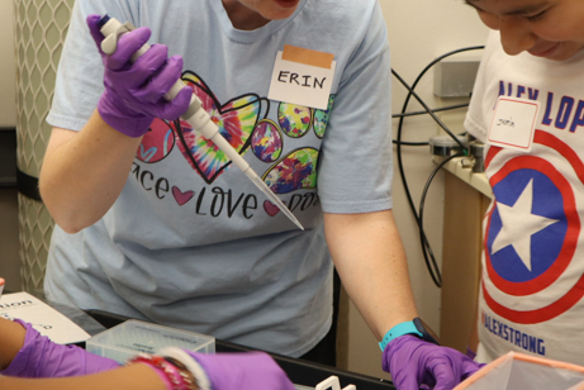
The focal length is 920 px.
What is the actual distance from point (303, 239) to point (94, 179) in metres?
0.37

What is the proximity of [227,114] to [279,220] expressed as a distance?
7.5 inches

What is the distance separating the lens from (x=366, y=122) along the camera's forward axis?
1485 mm

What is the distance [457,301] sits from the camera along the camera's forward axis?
2.51 metres

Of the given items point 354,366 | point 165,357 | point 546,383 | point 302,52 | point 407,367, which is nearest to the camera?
point 165,357

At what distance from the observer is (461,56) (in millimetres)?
2561

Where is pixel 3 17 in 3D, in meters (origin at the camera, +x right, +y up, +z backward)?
(-0.74, 0.46, -2.40)

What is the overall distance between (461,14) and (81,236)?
1.40 metres

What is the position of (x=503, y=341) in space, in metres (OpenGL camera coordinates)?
(0.30, -0.21, -1.32)

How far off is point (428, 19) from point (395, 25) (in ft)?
0.31

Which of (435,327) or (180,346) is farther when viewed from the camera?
(435,327)

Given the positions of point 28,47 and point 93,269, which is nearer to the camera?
point 93,269

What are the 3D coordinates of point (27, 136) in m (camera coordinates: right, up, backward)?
(-0.62, 0.14, -2.20)

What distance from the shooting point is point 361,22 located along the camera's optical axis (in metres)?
1.48

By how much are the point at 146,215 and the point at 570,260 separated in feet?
2.15

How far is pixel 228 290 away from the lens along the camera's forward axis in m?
1.51

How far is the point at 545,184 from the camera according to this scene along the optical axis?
125cm

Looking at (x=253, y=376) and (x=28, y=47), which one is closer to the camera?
(x=253, y=376)

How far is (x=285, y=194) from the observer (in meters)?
1.49

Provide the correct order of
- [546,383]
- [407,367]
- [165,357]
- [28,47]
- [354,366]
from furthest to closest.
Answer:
[354,366], [28,47], [407,367], [546,383], [165,357]

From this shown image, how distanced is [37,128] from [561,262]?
4.47 ft

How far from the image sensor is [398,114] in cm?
257

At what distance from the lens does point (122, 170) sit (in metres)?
1.36
